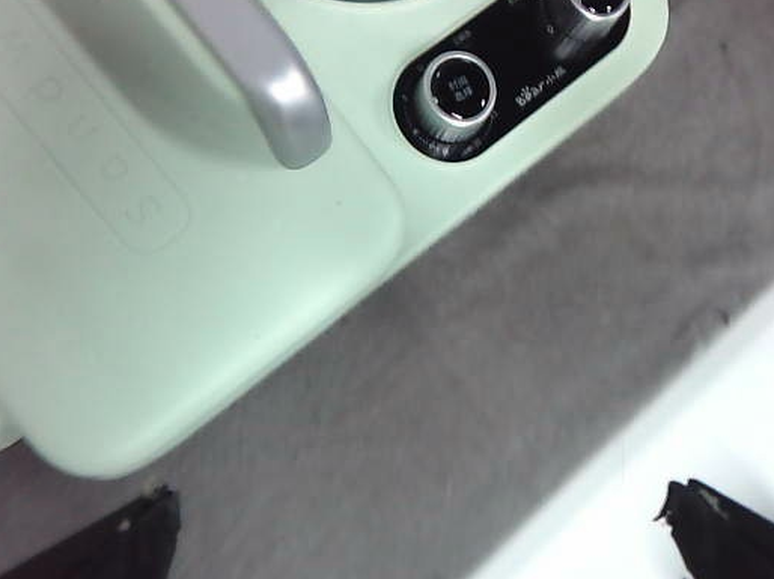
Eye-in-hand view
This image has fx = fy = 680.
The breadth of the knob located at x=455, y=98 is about 0.033 metres.
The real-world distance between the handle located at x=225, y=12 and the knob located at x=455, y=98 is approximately 0.104 metres.
